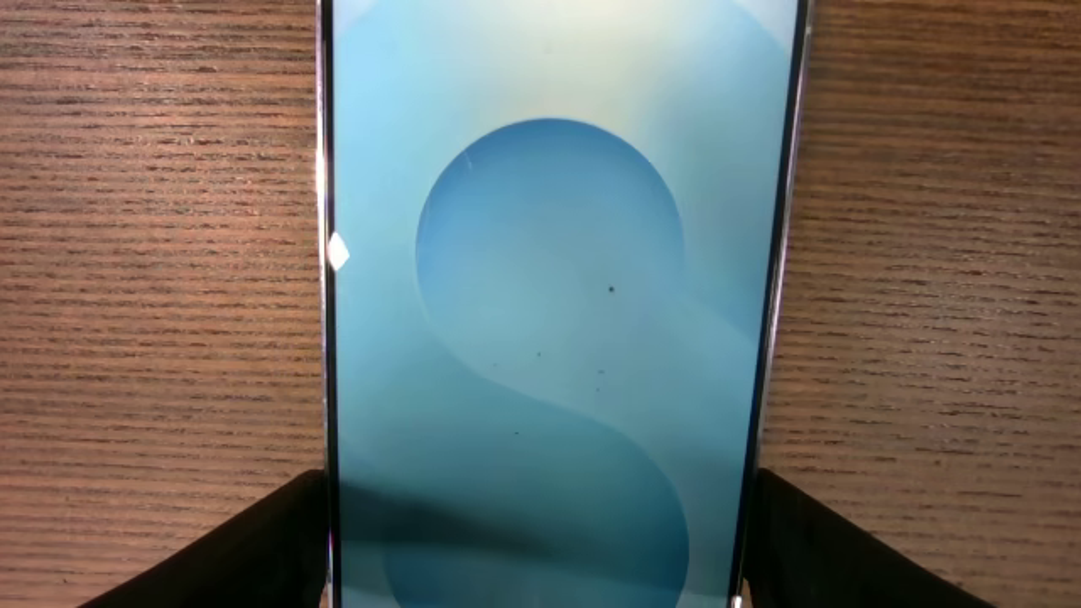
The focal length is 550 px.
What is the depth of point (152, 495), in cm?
10.1
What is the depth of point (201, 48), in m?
0.088
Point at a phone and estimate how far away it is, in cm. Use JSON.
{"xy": [558, 134], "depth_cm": 8.1}
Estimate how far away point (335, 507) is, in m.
0.090
